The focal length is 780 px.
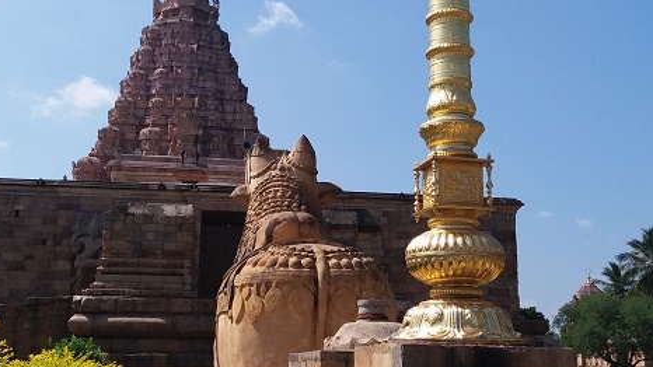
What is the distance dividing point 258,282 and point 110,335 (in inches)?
351

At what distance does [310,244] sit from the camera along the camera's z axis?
8.96 metres

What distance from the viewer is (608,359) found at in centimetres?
3522

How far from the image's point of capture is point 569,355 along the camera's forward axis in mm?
4739

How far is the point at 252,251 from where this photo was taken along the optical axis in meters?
9.24

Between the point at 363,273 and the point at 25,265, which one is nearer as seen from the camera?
the point at 363,273

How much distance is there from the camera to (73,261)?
20.0 m

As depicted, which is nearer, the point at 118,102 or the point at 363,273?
the point at 363,273

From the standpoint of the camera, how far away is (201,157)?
35471mm

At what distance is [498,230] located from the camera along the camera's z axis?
22.3 meters

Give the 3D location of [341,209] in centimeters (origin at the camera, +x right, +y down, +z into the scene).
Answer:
(38, 71, 2115)

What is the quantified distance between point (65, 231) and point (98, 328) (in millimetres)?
5065

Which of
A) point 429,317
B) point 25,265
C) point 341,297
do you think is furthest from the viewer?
point 25,265

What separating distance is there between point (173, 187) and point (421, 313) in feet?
53.6

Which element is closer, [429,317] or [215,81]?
[429,317]

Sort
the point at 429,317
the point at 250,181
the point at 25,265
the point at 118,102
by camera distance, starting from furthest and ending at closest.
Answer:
the point at 118,102 → the point at 25,265 → the point at 250,181 → the point at 429,317

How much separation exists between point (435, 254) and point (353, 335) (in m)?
1.91

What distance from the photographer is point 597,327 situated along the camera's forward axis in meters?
34.5

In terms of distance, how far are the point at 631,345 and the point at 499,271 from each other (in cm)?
3231

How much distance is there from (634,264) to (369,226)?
34765 mm

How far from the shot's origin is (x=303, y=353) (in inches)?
280

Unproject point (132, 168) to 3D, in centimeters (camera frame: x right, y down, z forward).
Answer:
(-804, -61, 3167)

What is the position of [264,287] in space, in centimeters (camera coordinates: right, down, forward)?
(-68, 113, 836)
